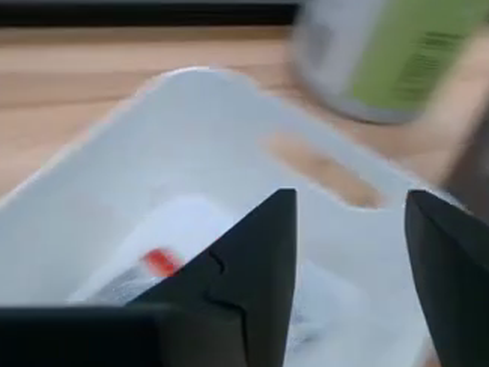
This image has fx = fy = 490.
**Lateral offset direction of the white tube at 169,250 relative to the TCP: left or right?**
Should be left.

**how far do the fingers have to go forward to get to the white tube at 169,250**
About 9.4 cm.

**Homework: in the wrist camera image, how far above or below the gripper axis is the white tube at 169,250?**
Nudge it 7.2 cm down.

